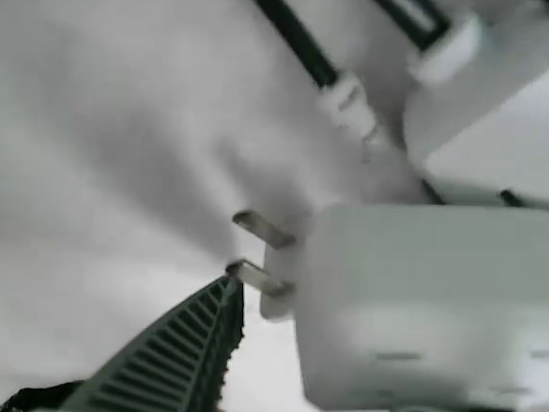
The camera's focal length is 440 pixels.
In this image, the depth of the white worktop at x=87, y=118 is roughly 9 centimetres.
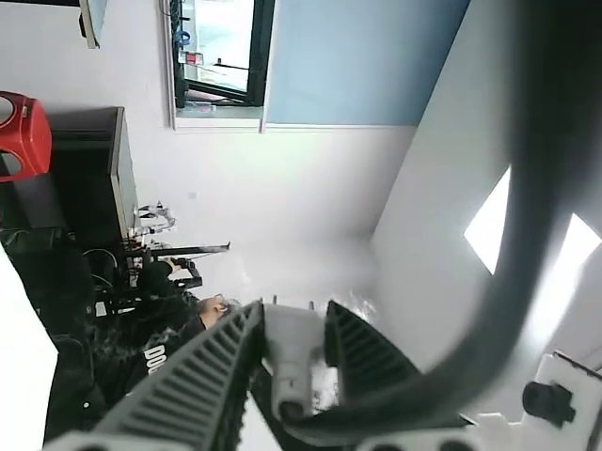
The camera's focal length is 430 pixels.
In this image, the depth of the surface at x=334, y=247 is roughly 227 centimetres.
